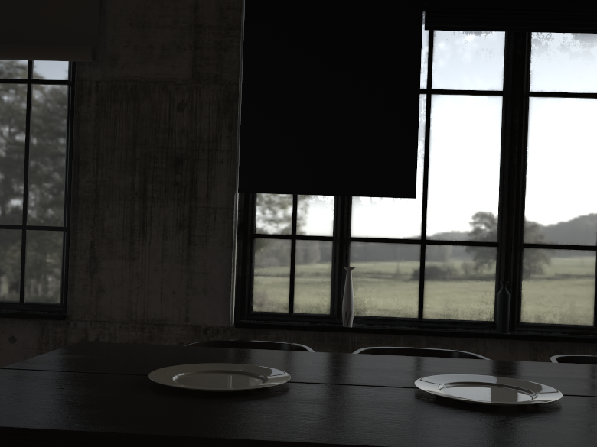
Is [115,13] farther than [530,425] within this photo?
Yes

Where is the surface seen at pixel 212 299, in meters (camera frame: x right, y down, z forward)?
(-0.59, 0.52, 4.65)

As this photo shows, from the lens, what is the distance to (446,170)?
15.3 ft

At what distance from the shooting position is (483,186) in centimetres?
463

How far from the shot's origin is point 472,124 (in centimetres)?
466

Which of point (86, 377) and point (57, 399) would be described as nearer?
point (57, 399)

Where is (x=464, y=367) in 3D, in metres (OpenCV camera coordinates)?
(0.75, 0.66, 3.03)

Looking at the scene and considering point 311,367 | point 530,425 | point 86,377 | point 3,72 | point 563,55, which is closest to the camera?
point 530,425

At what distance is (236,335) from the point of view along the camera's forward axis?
4620 mm

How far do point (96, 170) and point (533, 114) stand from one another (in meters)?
3.03

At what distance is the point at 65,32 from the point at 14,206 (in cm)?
127

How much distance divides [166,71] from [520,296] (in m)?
2.87

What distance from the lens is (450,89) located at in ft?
15.3

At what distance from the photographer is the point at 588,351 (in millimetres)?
4428

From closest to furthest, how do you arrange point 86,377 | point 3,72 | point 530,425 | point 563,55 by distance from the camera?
point 530,425 → point 86,377 → point 563,55 → point 3,72

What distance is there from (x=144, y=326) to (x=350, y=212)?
1.62m

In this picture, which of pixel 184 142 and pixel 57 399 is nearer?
pixel 57 399

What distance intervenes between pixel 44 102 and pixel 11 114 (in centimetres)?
25

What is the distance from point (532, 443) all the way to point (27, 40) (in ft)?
14.1

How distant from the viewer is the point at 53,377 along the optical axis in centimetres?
252

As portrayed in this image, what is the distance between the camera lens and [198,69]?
15.5 ft

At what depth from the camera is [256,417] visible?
6.59ft

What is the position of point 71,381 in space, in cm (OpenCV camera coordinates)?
(-82, 57, 245)
